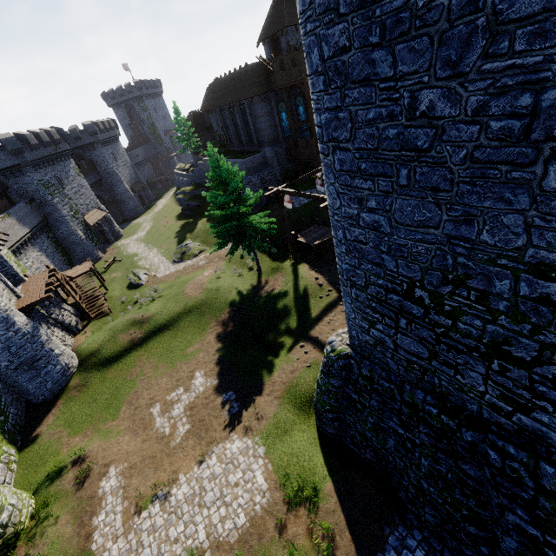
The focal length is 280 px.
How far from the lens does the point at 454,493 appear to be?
292 inches

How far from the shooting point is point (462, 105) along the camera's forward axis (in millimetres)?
3672

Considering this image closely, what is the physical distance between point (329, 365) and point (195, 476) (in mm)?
8336

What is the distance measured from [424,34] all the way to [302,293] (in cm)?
1782

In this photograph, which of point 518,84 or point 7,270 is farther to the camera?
point 7,270

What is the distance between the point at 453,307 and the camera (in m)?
5.41

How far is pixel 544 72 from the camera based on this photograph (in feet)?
9.71

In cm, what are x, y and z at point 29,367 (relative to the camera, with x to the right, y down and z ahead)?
(-1649, 592, 1848)

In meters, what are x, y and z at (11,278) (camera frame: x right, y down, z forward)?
(-21.07, 0.03, 22.00)

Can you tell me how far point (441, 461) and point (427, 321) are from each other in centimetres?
430

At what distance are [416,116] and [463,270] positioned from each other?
105 inches

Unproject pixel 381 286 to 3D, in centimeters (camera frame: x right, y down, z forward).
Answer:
(253, 20, 677)

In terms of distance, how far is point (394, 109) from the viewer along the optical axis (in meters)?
4.39

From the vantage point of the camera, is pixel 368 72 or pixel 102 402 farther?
pixel 102 402

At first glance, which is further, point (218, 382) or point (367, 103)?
point (218, 382)

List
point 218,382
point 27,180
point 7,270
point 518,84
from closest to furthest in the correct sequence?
point 518,84, point 218,382, point 7,270, point 27,180

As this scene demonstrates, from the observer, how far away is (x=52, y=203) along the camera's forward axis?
3619 centimetres

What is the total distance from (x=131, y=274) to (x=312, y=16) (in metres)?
33.1

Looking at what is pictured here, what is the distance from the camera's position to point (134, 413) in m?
16.8

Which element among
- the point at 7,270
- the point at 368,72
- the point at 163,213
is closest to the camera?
the point at 368,72

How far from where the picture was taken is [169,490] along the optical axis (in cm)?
1233

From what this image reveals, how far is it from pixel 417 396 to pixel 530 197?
19.1 ft

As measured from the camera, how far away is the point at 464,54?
11.1ft
